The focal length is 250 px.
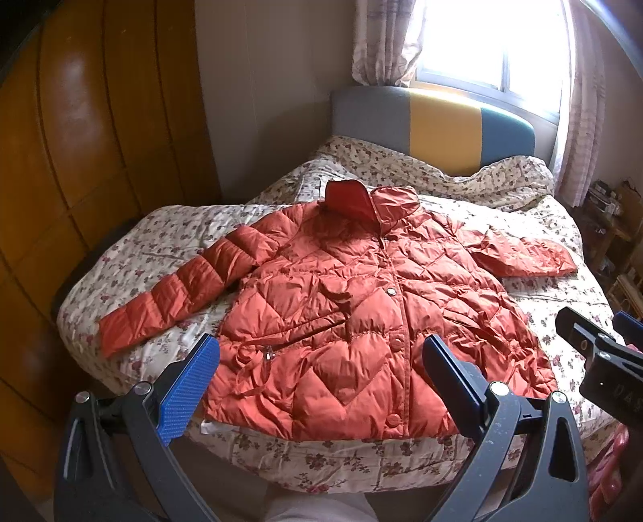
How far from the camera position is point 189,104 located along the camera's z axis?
1.19 meters

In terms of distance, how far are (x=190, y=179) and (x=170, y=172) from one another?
0.20 meters

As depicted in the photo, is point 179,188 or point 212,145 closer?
point 179,188

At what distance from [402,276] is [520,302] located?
0.28 metres

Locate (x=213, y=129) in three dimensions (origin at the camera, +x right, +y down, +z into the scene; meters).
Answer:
(-0.765, -0.989, 1.450)

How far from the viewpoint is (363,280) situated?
1.211 ft

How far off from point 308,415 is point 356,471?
0.333ft

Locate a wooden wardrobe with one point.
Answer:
(80, 161)

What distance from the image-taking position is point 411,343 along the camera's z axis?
0.28 m

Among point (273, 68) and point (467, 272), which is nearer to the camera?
point (467, 272)

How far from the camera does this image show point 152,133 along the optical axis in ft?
3.27

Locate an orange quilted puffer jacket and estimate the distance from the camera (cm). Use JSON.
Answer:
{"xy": [354, 305], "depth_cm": 33.0}

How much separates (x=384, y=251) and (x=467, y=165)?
0.93 meters

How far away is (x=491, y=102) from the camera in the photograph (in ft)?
3.12

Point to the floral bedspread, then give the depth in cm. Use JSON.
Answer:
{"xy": [402, 454], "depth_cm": 22.4}

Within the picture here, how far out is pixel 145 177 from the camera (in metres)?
1.04

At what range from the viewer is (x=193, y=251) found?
22.01 inches

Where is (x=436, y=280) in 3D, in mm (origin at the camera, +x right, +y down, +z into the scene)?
(199, 21, 399)

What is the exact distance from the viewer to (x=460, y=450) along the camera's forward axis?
0.697 feet

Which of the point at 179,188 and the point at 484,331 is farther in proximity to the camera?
the point at 179,188
